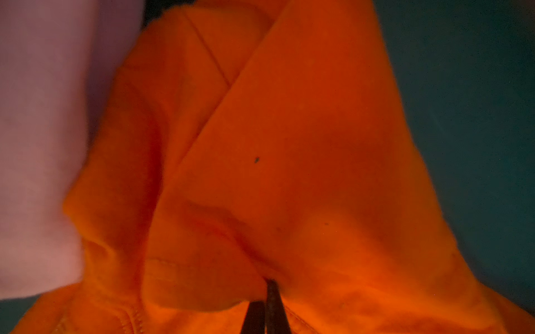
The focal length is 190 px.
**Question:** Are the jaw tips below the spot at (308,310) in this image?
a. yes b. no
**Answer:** b

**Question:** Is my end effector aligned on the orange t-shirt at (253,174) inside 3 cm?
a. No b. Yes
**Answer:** a

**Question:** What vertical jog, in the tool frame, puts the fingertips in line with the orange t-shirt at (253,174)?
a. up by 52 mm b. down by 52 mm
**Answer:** a

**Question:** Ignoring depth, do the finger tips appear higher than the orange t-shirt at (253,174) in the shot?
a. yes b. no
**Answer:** b

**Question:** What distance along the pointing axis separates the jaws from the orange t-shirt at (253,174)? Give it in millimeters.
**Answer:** 9 mm.

